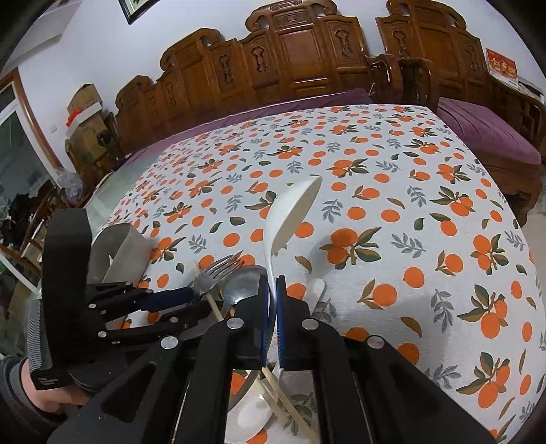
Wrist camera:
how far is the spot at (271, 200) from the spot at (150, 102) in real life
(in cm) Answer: Looks like 166.9 cm.
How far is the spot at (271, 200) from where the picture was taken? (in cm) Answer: Close to 27.8 cm.
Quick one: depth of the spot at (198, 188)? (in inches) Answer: Close to 14.2 in.
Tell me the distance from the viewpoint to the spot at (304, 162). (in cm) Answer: Its depth is about 31.9 cm.
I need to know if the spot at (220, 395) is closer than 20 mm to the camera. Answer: Nope
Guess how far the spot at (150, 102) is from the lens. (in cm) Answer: 123.2 cm.
